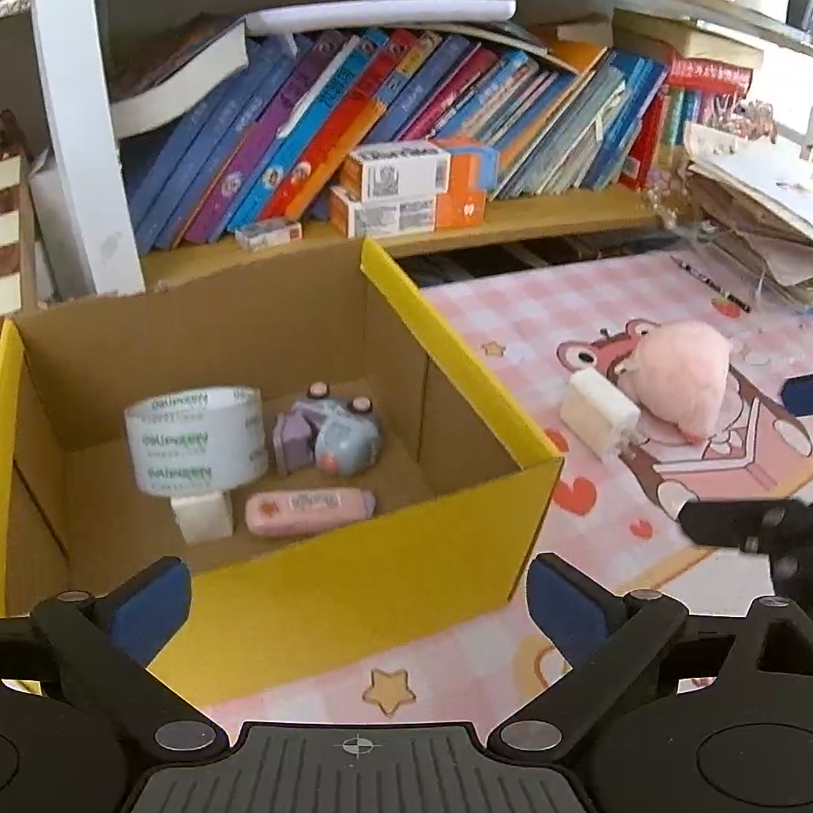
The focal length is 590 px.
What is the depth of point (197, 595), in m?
0.198
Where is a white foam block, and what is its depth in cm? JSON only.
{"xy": [597, 412], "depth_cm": 37.9}
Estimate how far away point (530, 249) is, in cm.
77.6
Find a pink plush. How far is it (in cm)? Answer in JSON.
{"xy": [672, 372], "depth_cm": 37.9}
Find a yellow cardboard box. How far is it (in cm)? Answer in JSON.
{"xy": [75, 450], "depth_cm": 39.3}
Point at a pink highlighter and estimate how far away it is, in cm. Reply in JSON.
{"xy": [272, 515], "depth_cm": 33.2}
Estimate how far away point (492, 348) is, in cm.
48.7
